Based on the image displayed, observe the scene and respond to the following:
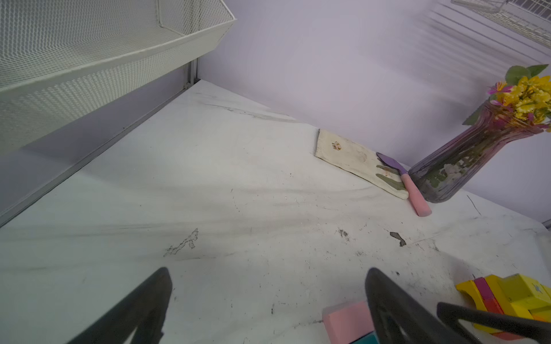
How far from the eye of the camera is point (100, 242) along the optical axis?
222 mm

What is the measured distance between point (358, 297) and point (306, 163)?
0.25m

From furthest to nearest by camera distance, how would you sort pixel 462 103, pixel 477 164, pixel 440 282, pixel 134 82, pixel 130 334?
pixel 462 103 > pixel 477 164 > pixel 440 282 > pixel 134 82 > pixel 130 334

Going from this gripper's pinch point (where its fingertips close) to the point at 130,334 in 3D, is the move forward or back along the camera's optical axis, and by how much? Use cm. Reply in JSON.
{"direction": "back", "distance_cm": 2.6}

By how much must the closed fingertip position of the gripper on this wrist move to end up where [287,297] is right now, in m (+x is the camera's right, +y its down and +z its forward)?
(0.023, 0.099, 0.149)

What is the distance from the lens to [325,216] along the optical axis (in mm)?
350

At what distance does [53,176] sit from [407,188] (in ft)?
2.14

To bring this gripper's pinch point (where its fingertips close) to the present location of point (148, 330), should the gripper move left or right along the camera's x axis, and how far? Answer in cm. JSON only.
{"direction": "left", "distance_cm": 5.0}

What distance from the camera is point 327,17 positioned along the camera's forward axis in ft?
1.42

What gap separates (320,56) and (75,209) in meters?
0.53

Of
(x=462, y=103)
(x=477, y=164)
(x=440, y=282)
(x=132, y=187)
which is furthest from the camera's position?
(x=462, y=103)

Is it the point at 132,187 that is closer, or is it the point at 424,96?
the point at 132,187

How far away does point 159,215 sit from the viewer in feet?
0.86

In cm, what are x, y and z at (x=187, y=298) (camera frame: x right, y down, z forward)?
(-9.0, 13.2, 21.2)

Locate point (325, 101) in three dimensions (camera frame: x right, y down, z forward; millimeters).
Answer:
(150, -175, 531)

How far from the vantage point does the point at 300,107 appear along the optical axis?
0.55m

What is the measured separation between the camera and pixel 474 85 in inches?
17.82

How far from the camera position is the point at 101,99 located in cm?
16.3

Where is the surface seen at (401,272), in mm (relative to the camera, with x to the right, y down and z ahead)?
(217, 158, 319)

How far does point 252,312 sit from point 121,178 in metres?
0.25

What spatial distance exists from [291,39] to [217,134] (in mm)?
285

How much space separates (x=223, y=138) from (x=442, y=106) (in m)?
0.55

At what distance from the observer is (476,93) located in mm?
461

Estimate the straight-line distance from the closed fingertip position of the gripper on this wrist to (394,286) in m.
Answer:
0.05

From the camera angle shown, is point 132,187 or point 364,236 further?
point 364,236

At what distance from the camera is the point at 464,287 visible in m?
0.32

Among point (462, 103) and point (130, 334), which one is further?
point (462, 103)
